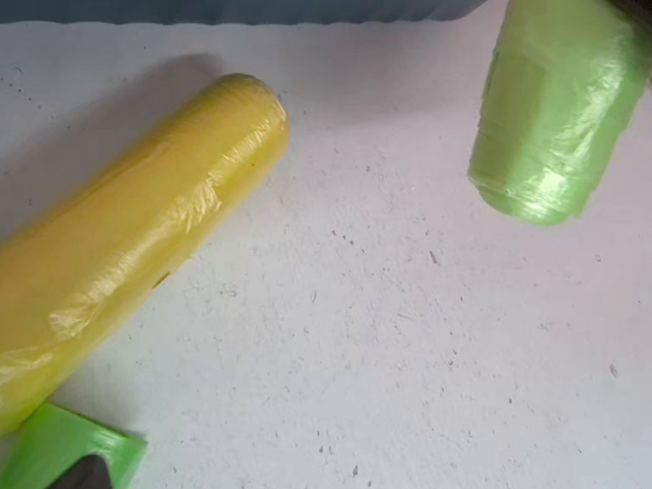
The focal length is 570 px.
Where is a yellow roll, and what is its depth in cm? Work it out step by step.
Pixel: (110, 257)
Edges: (51, 208), (143, 302)
Apparent size = √((143 - 51)² + (302 - 208)²) = 132 px
Physical size ≈ 4.5 cm
Distance = focal length · physical size / apparent size = 570 · 4.5 / 132 = 19.4 cm
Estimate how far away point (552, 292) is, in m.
0.37
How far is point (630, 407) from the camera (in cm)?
37.5
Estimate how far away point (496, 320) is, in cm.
34.2
